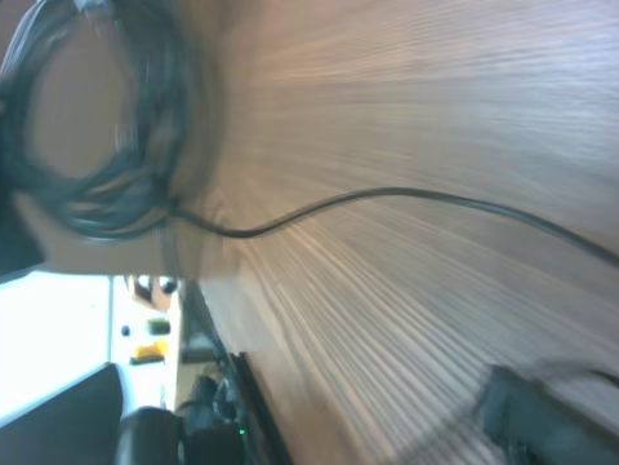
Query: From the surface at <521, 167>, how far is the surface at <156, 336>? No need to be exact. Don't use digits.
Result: two thousand three hundred twenty-eight millimetres
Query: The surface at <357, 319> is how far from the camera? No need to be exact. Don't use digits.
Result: three hundred one millimetres
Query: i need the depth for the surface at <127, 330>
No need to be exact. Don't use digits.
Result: two thousand two hundred ninety-three millimetres
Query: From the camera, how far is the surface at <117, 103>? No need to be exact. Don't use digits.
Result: seven hundred fifty-five millimetres
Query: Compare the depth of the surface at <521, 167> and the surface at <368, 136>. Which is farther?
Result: the surface at <368, 136>
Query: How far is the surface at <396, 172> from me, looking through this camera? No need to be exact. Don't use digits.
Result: two hundred sixty-three millimetres
